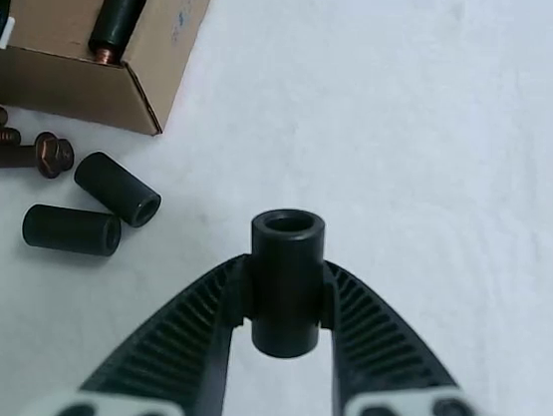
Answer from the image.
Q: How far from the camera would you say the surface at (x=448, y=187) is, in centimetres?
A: 21.1 centimetres
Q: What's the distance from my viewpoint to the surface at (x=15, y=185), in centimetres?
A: 21.2 centimetres
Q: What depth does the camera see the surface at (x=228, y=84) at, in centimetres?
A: 23.1 centimetres
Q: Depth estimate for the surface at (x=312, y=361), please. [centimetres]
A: 18.5 centimetres
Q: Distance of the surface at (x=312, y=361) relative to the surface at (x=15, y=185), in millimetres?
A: 155 millimetres
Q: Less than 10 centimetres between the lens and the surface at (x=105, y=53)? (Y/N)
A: N
